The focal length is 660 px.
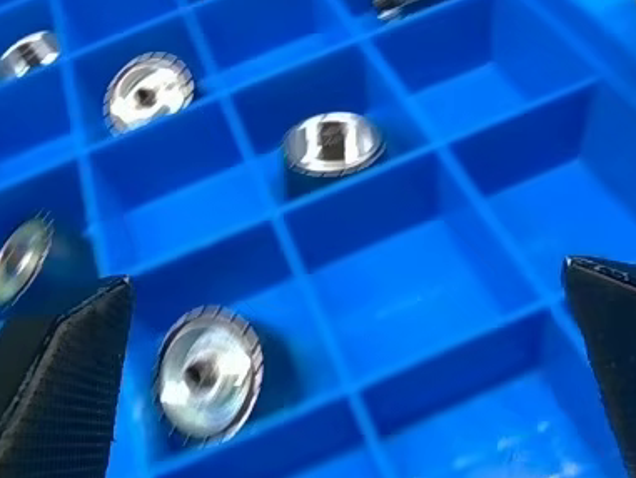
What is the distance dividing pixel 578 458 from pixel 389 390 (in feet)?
0.17

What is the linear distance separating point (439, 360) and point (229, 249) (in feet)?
0.23

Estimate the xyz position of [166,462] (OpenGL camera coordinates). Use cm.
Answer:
(-3.8, -5.5, -16.6)

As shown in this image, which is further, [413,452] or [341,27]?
[341,27]

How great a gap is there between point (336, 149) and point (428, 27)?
0.06m

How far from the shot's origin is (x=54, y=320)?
0.261 feet

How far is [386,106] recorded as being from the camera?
0.23 metres

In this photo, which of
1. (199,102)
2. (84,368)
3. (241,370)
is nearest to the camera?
(84,368)

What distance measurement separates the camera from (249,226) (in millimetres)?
195

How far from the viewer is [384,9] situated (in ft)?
0.81

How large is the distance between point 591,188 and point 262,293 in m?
0.11

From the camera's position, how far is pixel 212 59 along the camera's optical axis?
0.25 metres

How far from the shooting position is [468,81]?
0.24m

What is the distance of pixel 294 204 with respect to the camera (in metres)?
0.20

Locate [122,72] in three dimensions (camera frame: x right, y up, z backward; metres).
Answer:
(-0.074, 0.063, -0.243)

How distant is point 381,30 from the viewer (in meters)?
0.22

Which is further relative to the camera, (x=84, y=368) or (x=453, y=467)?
(x=453, y=467)

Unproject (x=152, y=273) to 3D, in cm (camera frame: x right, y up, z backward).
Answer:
(-4.8, -1.0, -19.2)

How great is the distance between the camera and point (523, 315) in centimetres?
16.9

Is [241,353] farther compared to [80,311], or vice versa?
[241,353]

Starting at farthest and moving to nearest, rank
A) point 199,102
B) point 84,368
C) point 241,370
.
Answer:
1. point 199,102
2. point 241,370
3. point 84,368

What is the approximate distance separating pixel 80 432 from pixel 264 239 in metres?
0.12

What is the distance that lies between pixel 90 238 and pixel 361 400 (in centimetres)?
10.2
